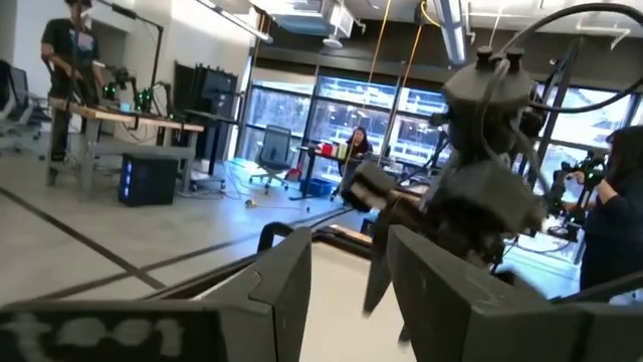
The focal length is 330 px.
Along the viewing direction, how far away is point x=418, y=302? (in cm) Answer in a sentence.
The range from the camera to point x=418, y=302 is 8 centimetres.
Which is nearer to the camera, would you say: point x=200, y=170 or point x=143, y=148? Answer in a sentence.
Between point x=200, y=170 and point x=143, y=148, the one that comes first in depth is point x=143, y=148.
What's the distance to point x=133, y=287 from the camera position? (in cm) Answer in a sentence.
The camera sees point x=133, y=287 at a depth of 205 centimetres.
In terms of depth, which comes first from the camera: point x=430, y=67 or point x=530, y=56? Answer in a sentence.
Of point x=430, y=67 and point x=530, y=56, nearest the camera position is point x=530, y=56.
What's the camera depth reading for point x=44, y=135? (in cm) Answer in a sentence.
From where the picture was taken, point x=44, y=135 is about 459 centimetres away.
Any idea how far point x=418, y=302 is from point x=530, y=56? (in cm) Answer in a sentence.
The distance from point x=418, y=302 to point x=530, y=56 is 484 centimetres.
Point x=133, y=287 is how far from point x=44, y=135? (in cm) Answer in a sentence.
The vector from point x=44, y=135 to point x=133, y=287 has a length of 399 centimetres.
